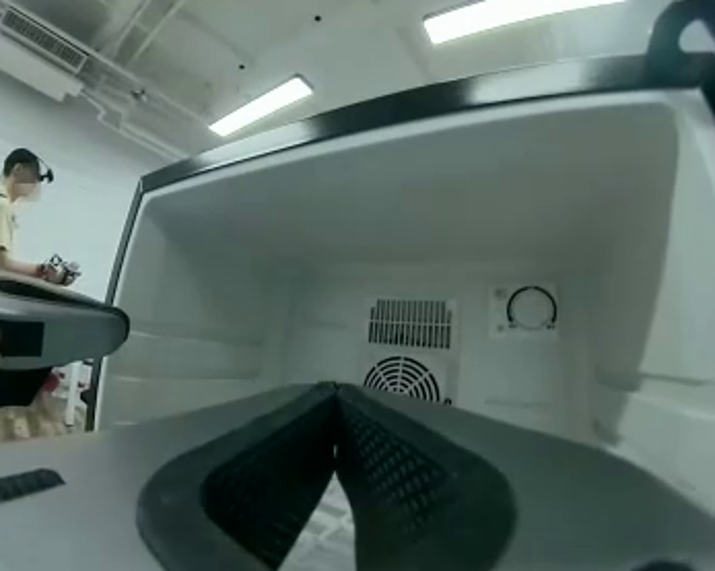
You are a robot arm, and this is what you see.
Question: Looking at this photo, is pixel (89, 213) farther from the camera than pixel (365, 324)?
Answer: Yep

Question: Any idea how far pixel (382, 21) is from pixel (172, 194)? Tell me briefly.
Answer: Best guess: 276.9 cm.

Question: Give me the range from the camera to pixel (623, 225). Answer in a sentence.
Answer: The depth is 14.6 cm.

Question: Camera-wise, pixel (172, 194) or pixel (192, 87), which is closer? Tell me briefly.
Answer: Should be pixel (172, 194).

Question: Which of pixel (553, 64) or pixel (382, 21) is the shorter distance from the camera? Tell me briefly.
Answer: pixel (553, 64)

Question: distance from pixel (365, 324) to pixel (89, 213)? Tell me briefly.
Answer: ~351.1 cm

